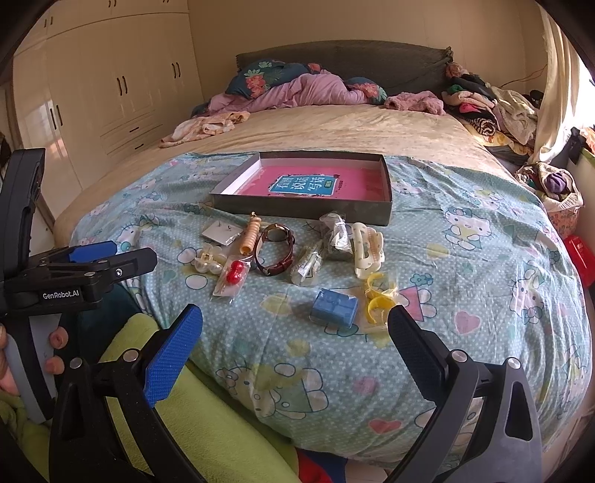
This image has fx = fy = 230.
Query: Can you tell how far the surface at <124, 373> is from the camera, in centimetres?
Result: 5.4 centimetres
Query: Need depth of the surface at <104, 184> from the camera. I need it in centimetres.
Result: 77.8 centimetres
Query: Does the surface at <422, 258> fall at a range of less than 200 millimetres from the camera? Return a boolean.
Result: false
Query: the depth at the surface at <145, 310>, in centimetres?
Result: 27.9 centimetres
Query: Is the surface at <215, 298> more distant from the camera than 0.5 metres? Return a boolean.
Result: false
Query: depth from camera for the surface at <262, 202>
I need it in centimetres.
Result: 35.5 centimetres
